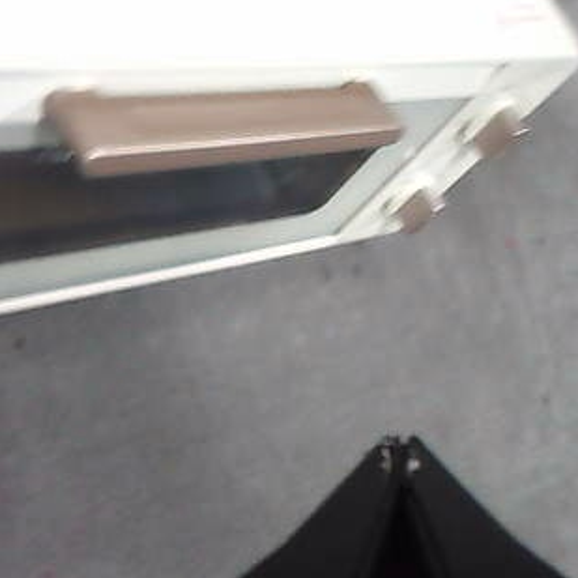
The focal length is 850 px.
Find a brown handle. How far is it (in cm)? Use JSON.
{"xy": [116, 135], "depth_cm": 25.3}
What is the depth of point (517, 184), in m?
0.703
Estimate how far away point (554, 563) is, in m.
0.530
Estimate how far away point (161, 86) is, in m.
0.280
